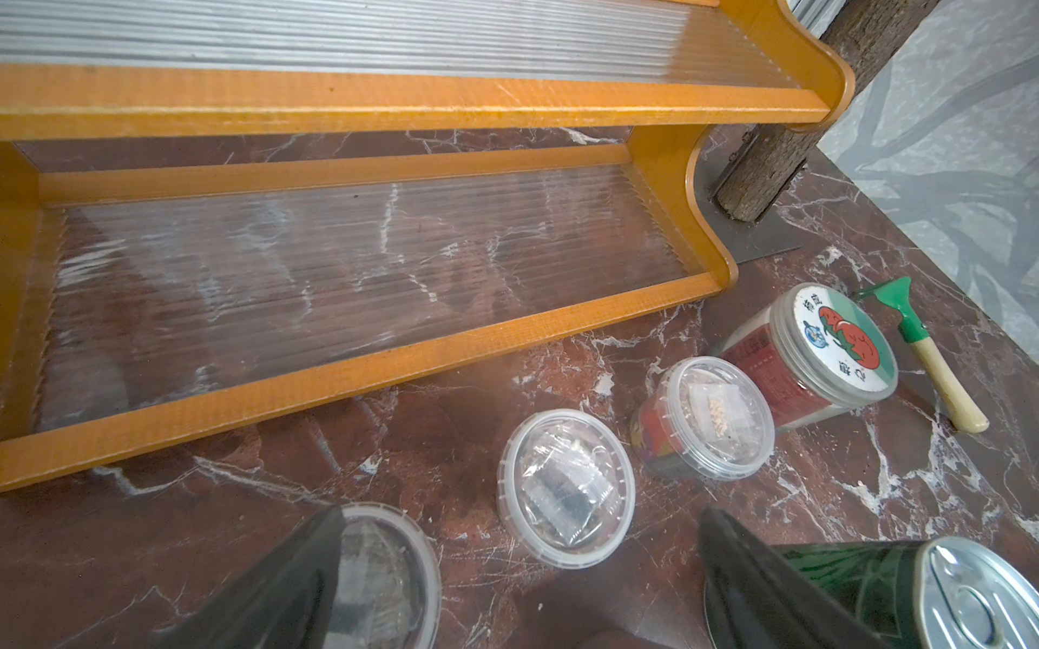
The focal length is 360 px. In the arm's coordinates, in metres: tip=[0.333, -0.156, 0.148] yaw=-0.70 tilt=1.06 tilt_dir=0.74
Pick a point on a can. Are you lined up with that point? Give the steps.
Can: at (936, 593)
Going straight down, the gripper lands at: (460, 552)
Offset right in the image ~ 0.171 m
Offset up in the image ~ -0.015 m
Image right, in the arm's axes = (cos(yaw), sin(yaw)) = (cos(-0.70), sin(-0.70)) = (0.765, -0.644)
Image up, in the arm's axes = (-sin(yaw), cos(yaw)) = (0.644, 0.765)
Move = offset right * image right + offset up * image up = 0.171 * (0.765, -0.644) + (-0.015) * (0.644, 0.765) = (0.121, -0.122) m
Goal = tip + move = (0.333, -0.156) + (0.121, -0.122) = (0.454, -0.278) m
Distance to move = sqrt(0.121**2 + (-0.122)**2) = 0.172 m
Lined up (within 0.02 m)? 0.172 >= 0.02, so no
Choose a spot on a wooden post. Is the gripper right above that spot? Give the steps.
Wooden post: at (871, 28)
Going straight down, the gripper lands at: (460, 552)
Offset right in the image ~ 0.273 m
Offset up in the image ~ 0.325 m
Image right, in the arm's axes = (cos(yaw), sin(yaw)) = (cos(-0.70), sin(-0.70)) = (0.765, -0.644)
Image up, in the arm's axes = (-sin(yaw), cos(yaw)) = (0.644, 0.765)
Move = offset right * image right + offset up * image up = 0.273 * (0.765, -0.644) + 0.325 * (0.644, 0.765) = (0.418, 0.073) m
Goal = tip + move = (0.333, -0.156) + (0.418, 0.073) = (0.751, -0.083) m
Distance to move = sqrt(0.418**2 + 0.073**2) = 0.424 m
Lined up (within 0.02 m)? 0.424 >= 0.02, so no
